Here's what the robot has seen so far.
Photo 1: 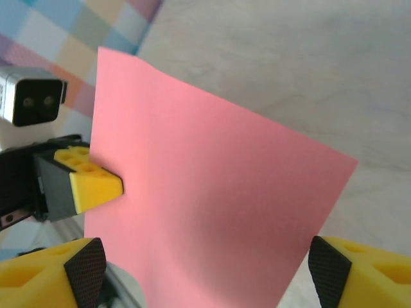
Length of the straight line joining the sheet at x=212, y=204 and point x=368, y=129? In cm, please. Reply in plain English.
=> The sheet at x=212, y=204 and point x=368, y=129 sit about 27.7cm from each other.
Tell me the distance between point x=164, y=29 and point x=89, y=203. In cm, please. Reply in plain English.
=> The direct distance between point x=164, y=29 and point x=89, y=203 works out to 62.0cm.
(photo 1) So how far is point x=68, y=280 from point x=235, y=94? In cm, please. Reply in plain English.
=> Point x=68, y=280 and point x=235, y=94 are 43.4cm apart.
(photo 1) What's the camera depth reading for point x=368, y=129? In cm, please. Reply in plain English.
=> The camera sees point x=368, y=129 at a depth of 31.9cm.
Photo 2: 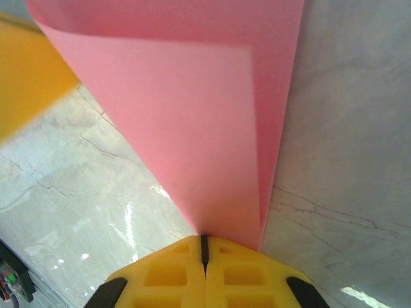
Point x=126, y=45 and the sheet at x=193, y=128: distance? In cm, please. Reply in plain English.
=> The actual distance between point x=126, y=45 and the sheet at x=193, y=128 is close to 3.2cm.
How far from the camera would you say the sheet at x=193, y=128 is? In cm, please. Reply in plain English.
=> The range from the camera to the sheet at x=193, y=128 is 7.2cm.
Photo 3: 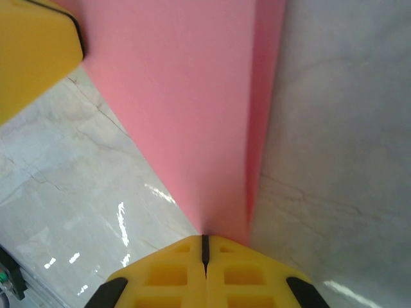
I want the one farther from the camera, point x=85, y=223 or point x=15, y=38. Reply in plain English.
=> Comparing point x=85, y=223 with point x=15, y=38, the object at greater depth is point x=85, y=223.
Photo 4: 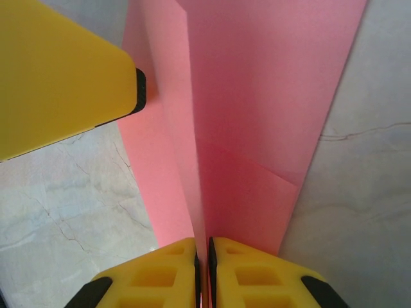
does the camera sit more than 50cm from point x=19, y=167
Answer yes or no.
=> no
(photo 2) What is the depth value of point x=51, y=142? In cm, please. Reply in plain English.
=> Looking through the camera, point x=51, y=142 is about 13.0cm away.
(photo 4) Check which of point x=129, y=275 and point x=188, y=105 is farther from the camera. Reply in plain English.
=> Between point x=188, y=105 and point x=129, y=275, the one that lies farther from the camera is point x=188, y=105.
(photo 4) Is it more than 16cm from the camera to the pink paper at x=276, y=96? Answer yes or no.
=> no
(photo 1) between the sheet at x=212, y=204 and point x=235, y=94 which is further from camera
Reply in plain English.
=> Out of the sheet at x=212, y=204 and point x=235, y=94, the one further from the camera is point x=235, y=94.
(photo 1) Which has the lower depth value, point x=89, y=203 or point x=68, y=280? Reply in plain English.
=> Checking point x=89, y=203 against point x=68, y=280, the one with less depth is point x=68, y=280.
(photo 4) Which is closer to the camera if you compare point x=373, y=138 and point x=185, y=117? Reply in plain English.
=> Between point x=373, y=138 and point x=185, y=117, the one that comes first in depth is point x=373, y=138.
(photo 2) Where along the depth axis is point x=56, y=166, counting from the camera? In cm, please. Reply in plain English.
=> Point x=56, y=166 lies at roughly 13.8cm from the camera.
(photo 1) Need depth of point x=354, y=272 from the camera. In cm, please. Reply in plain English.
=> The range from the camera to point x=354, y=272 is 6.7cm.
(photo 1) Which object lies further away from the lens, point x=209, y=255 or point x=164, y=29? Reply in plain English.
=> As for point x=209, y=255 and point x=164, y=29, the farther away is point x=164, y=29.
